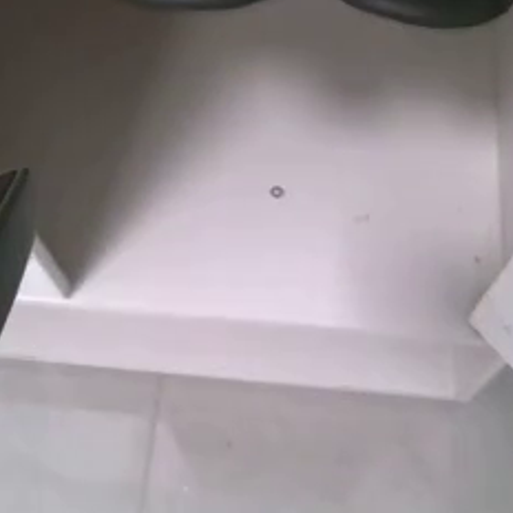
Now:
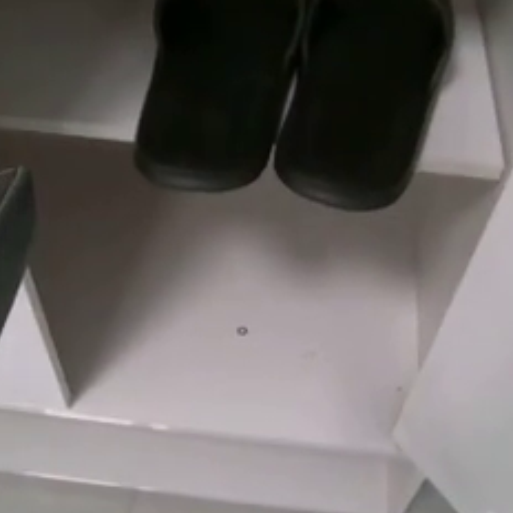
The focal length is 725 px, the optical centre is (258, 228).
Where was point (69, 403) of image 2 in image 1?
[67, 293]
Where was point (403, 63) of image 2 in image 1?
out of view
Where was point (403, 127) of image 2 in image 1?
out of view
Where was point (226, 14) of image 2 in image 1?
out of view
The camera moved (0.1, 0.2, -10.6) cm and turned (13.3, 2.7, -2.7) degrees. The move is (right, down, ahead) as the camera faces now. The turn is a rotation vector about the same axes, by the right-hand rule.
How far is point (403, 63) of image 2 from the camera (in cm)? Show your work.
Same point in image 1: out of view, so can't triangulate
Estimated depth ≈ 33.8 cm
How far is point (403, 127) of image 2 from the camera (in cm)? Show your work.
Same point in image 1: out of view, so can't triangulate
Estimated depth ≈ 32.7 cm
